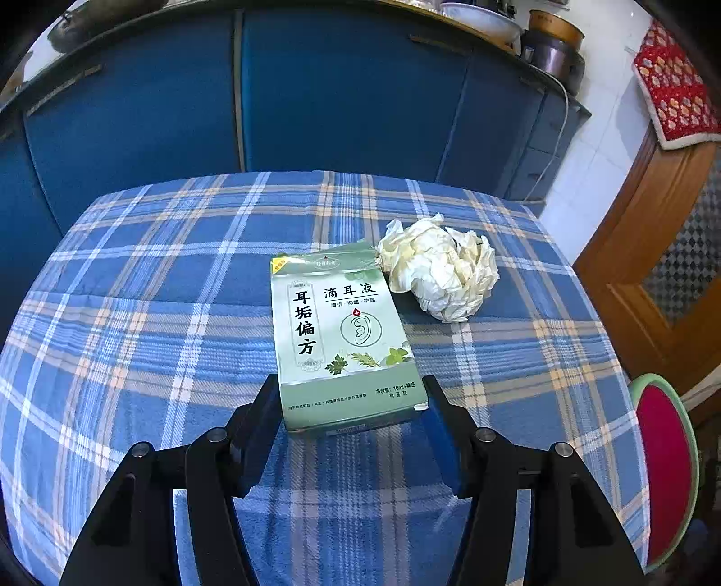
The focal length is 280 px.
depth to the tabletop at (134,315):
14cm
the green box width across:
6cm
